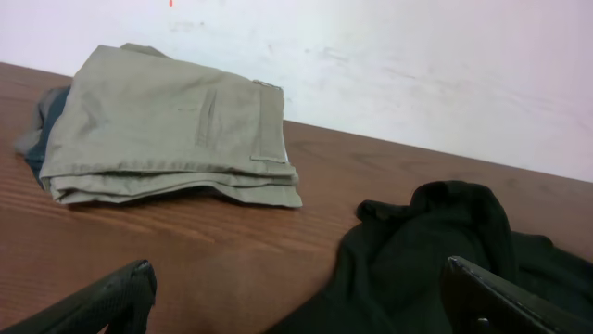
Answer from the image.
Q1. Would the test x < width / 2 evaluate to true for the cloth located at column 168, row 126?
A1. yes

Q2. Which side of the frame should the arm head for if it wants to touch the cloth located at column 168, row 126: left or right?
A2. left

